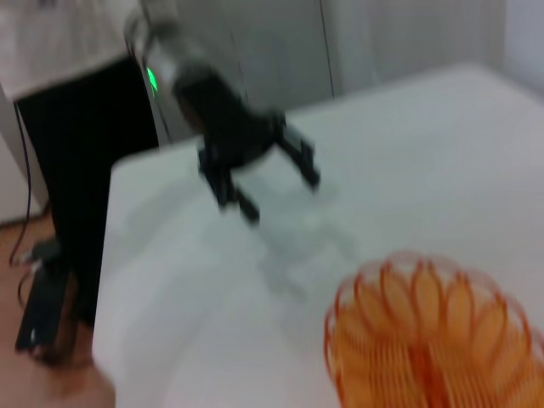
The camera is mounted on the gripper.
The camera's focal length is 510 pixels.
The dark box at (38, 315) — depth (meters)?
That's 1.50m.
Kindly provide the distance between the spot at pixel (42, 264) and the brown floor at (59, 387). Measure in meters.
approx 0.40m
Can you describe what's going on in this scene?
A black robotic gripper with spread fingers reaches over a white table. An orange basket with a looped, scalloped rim sits in the near right corner, with something red-orange inside it. Grey panels with a small green light stand behind, and a dark device with cables lies on the brown floor to the left.
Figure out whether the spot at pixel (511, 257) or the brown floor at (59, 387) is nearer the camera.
Pretty sure it's the spot at pixel (511, 257).
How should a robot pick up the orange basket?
Grip it gently by the rim and keep it level, since the looped edge looks thin and there seems to be something inside.
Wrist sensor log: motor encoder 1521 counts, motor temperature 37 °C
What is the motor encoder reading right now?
The motor encoder reads 1521 counts.
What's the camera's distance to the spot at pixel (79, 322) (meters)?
1.56m.
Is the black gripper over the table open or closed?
It looks open.
